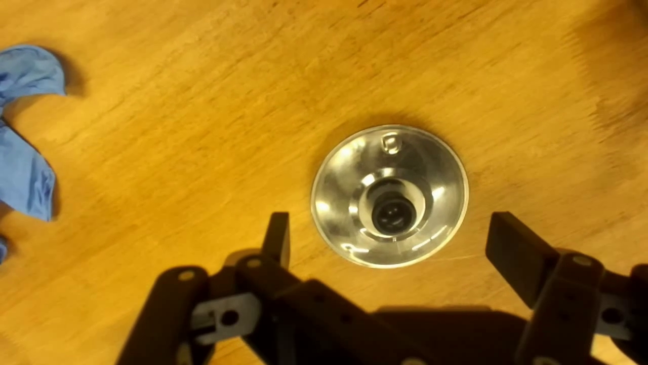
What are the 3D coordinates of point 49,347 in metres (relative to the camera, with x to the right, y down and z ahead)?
(-0.209, 0.124, 0.282)

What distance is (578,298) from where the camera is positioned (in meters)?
0.092

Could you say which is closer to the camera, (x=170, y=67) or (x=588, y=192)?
(x=170, y=67)

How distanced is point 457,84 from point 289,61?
0.092m

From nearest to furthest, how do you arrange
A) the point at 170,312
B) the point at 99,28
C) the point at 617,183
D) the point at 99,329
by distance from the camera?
1. the point at 170,312
2. the point at 99,28
3. the point at 617,183
4. the point at 99,329

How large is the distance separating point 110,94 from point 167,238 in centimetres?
9.4

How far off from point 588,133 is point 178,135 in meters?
0.235

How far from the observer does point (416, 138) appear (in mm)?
204

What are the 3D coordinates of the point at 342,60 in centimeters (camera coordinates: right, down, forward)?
(1.0, -6.6, 19.8)

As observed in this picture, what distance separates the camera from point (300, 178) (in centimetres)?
22.4

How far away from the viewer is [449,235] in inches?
8.86

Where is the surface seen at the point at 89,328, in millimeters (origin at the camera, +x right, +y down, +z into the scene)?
(-173, 106, 273)

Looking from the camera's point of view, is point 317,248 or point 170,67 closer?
point 170,67

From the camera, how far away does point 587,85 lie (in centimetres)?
20.1

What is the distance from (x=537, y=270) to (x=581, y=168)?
5.01 inches

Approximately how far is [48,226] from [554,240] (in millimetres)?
326

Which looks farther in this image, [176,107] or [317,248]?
[317,248]

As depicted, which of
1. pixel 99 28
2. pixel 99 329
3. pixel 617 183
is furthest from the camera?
pixel 99 329

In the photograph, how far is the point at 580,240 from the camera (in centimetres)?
23.8

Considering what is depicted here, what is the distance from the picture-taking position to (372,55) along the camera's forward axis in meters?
0.197

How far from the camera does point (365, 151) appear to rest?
0.205 m

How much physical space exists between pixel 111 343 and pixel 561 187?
1.079 feet

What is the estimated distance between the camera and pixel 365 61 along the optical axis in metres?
0.198
